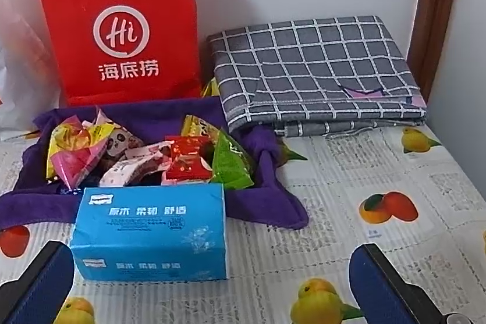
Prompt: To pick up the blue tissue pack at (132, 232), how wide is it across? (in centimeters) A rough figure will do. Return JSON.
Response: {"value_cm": 10}

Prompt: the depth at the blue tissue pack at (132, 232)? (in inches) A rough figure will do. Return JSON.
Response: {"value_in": 13}

